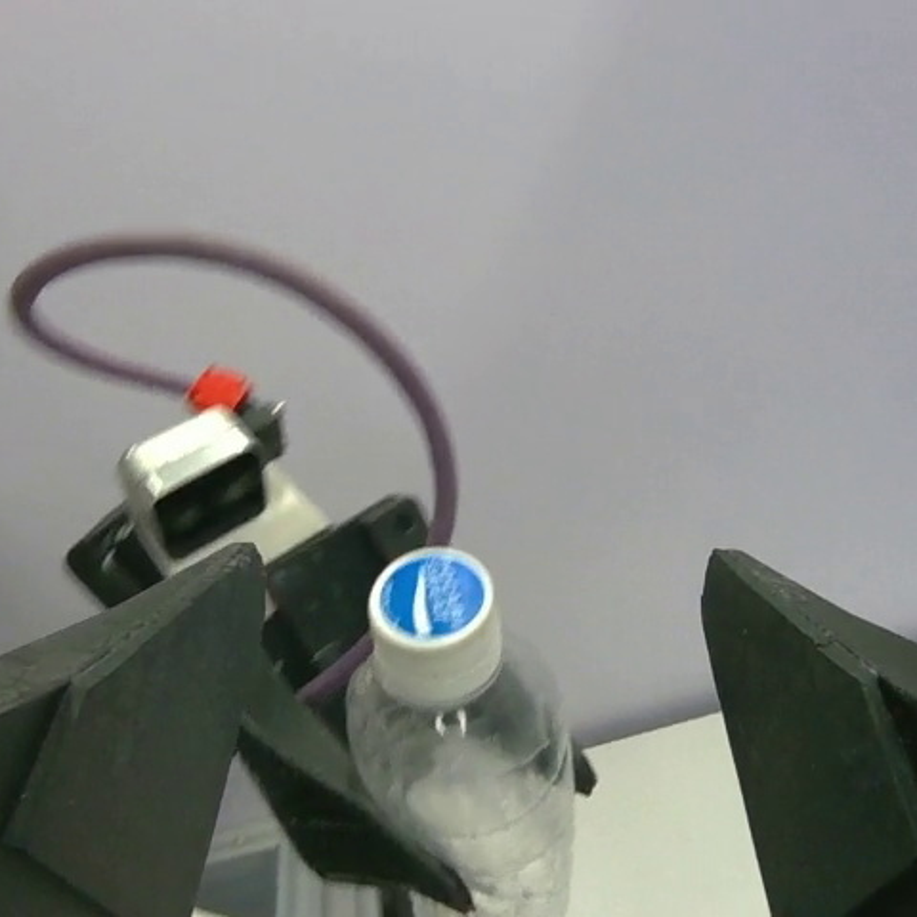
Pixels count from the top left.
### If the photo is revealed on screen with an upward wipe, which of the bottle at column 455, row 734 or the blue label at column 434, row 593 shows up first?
the bottle

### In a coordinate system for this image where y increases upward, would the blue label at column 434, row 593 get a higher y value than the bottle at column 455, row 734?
yes

